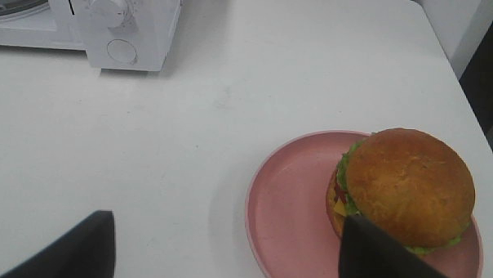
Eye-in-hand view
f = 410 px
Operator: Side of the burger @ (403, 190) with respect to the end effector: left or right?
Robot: Right
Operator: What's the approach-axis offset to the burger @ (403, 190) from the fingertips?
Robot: 17.8 centimetres
